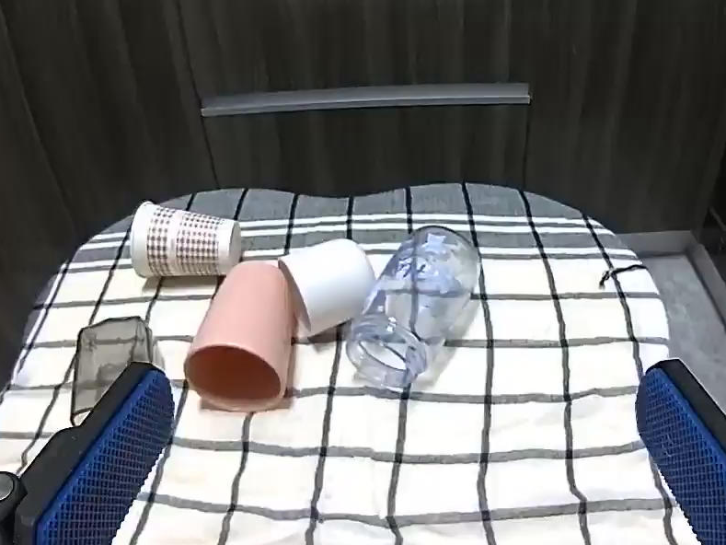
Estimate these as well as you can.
[request] If the pink cup near <239, 327> slid sideways at a constant speed, which way, right or left, would get it out of the photo later?
[reply] Right.
[request] If you stood in front of the camera, facing it, which way, left or right, would you turn your head to look straight at the pink cup near <239, 327>?
[reply] Right.
